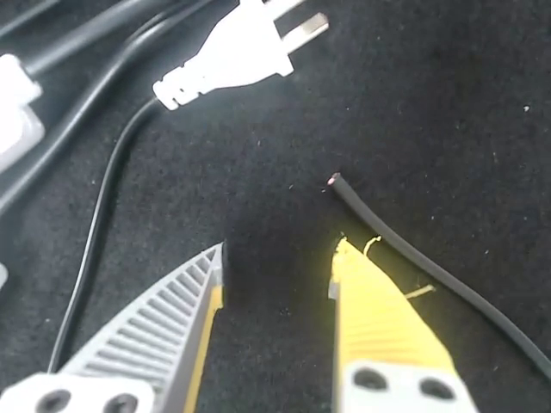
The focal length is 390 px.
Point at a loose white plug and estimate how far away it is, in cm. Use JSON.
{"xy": [232, 48], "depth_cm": 10.8}
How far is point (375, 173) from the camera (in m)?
0.135
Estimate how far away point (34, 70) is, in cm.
10.6
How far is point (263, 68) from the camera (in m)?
0.113
